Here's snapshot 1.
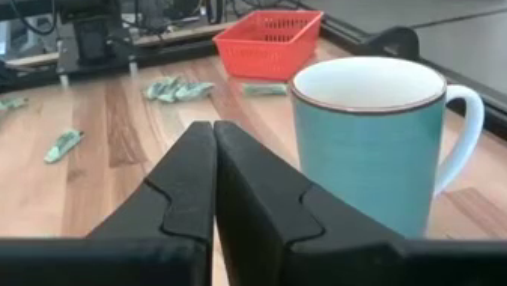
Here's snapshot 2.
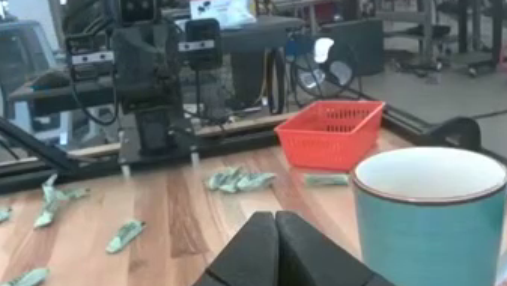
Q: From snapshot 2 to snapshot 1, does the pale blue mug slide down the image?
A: No
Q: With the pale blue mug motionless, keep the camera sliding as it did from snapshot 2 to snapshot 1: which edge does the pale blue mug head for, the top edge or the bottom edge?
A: The top edge
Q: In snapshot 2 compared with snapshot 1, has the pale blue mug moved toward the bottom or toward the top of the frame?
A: Toward the bottom
